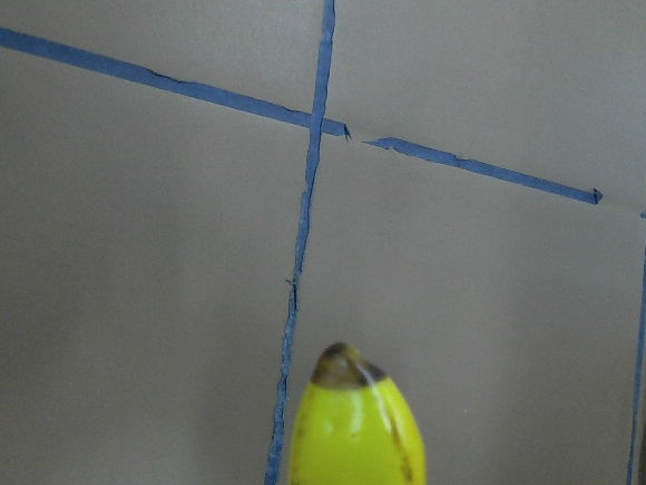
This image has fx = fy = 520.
The estimated depth of the surface at (382, 242) from the camera is 37.9 cm.
The estimated depth of the surface at (37, 44) from the camera is 27.5 cm.
The estimated depth of the surface at (223, 307) from the camera is 32.4 cm.
The estimated depth of the surface at (152, 405) from the camera is 30.4 cm.
